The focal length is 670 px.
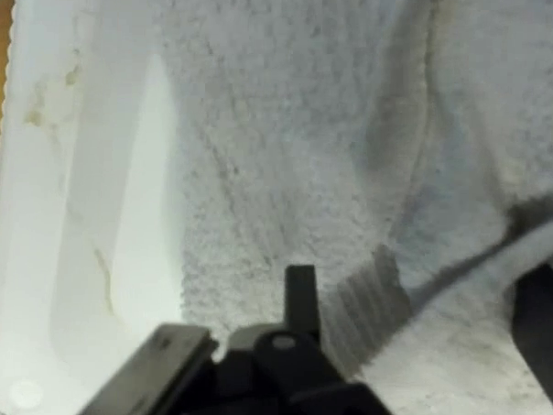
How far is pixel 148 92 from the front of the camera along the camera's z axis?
0.22 metres

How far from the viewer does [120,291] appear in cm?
24.6

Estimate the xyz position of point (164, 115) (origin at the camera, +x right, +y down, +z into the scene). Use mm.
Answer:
(-37, -30, 226)

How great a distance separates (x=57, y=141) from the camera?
0.23 meters

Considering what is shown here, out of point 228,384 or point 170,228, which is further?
point 170,228

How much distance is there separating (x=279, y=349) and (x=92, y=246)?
0.452 ft

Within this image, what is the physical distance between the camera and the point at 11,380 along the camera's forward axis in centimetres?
25.2

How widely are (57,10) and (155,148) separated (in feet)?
0.17

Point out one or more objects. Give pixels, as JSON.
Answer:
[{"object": "crumpled grey knit cloth", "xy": [309, 117]}]

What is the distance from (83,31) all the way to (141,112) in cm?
3.0

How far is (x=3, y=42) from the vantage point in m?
0.36

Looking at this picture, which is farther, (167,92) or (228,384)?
(167,92)

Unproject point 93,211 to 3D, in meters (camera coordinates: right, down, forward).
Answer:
(-0.063, 0.001, 0.234)

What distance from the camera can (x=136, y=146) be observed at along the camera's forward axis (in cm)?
22.9

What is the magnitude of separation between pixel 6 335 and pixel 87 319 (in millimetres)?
29

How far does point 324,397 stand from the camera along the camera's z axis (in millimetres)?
96

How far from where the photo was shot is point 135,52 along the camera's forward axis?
21.8 centimetres
